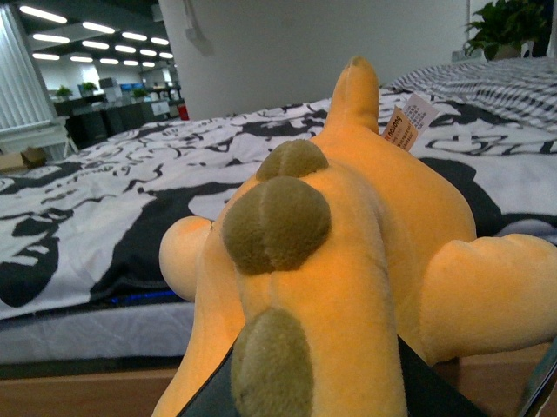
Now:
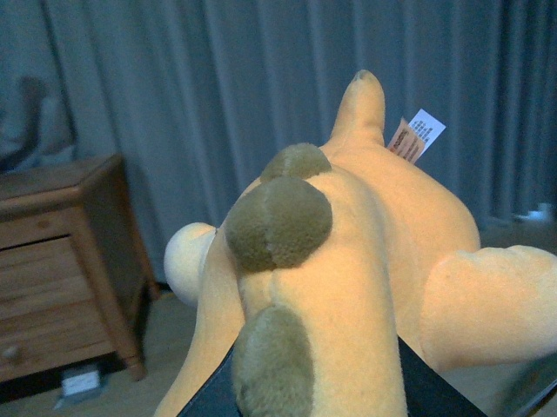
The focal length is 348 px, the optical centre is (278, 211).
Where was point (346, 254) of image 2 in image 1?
moved
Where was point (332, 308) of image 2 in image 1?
moved
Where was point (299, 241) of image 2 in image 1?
moved
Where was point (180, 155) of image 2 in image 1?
hidden
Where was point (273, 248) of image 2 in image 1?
moved
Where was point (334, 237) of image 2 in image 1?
moved
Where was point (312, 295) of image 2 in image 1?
moved
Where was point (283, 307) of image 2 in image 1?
moved
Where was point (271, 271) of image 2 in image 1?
moved
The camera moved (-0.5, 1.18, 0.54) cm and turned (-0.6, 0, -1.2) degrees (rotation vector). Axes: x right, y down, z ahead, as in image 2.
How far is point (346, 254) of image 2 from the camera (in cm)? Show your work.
Same point in image 1: it moved, so can't triangulate
Depth by eye ≈ 7.7 cm
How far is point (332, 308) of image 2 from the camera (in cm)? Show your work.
Same point in image 1: it moved, so can't triangulate
Depth by eye ≈ 7.0 cm
